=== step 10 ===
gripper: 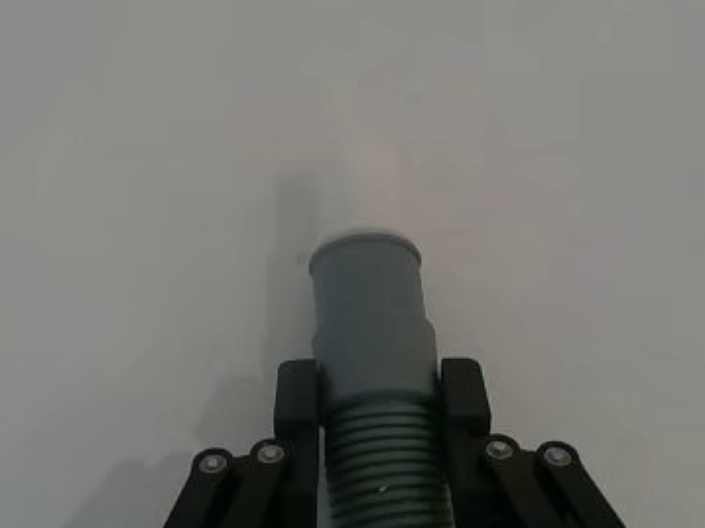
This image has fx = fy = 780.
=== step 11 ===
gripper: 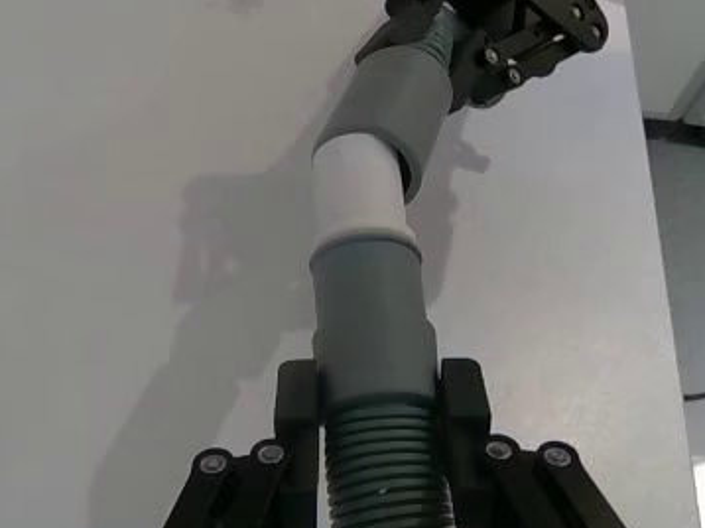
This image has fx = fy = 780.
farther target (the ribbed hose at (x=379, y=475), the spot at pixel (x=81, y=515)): The spot at pixel (x=81, y=515).
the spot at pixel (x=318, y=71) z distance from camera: 39.7 cm.
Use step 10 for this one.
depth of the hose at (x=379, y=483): 15.0 cm.
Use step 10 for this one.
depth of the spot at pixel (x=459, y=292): 18.8 cm.
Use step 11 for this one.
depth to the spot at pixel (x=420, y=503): 15.3 cm.
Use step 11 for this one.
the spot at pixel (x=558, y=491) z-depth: 14.6 cm.
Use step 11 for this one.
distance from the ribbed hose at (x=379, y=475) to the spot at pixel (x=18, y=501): 13.6 cm.
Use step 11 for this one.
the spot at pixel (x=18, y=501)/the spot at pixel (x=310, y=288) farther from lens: The spot at pixel (x=310, y=288).
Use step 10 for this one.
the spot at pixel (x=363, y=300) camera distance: 17.0 cm.
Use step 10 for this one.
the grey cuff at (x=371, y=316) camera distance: 16.9 cm.
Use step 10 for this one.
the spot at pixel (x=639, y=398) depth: 18.0 cm.
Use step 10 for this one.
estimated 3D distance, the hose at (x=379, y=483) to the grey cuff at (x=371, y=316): 3.7 cm.
